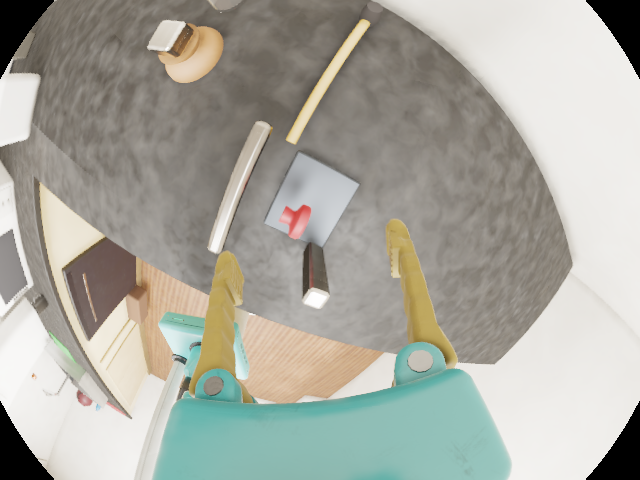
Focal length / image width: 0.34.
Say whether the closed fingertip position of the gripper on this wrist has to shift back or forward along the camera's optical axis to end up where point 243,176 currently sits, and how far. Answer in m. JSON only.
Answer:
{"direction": "forward", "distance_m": 0.049}

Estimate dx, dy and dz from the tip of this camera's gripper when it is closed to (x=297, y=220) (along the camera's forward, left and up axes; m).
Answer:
(0.066, 0.018, 0.032)

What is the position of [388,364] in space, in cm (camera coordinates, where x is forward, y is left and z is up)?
(179.5, -67.0, -121.8)

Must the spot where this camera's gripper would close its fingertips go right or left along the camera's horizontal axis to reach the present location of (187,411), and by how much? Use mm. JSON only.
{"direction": "left", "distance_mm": 34}

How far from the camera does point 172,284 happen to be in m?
1.453

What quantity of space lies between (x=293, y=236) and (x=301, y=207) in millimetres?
36

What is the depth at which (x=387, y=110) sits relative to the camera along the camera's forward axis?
0.929ft

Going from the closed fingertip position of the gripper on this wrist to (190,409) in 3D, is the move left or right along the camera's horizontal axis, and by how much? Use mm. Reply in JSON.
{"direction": "left", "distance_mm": 33}

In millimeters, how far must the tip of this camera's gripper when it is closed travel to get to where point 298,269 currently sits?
222

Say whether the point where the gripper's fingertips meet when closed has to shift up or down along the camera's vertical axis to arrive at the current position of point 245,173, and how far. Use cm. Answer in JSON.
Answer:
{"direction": "up", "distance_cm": 8.4}

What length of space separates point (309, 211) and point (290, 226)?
0.029m

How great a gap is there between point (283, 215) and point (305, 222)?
28 mm

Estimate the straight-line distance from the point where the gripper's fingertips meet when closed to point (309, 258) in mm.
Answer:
129

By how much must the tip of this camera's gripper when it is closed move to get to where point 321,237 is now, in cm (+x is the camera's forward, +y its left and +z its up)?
(17.8, -1.0, 1.4)

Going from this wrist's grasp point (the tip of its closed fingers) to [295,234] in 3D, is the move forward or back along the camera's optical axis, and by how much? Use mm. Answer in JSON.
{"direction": "forward", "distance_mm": 73}

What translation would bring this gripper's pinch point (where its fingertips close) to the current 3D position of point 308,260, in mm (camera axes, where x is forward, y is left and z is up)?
(125, 9, -19)

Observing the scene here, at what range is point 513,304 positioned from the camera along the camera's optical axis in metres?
0.518

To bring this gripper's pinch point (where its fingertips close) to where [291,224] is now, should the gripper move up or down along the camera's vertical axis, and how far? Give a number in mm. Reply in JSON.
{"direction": "up", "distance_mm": 28}

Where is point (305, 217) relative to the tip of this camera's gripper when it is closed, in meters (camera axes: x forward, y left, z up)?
(0.067, 0.009, 0.036)

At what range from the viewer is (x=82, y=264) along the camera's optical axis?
630 mm
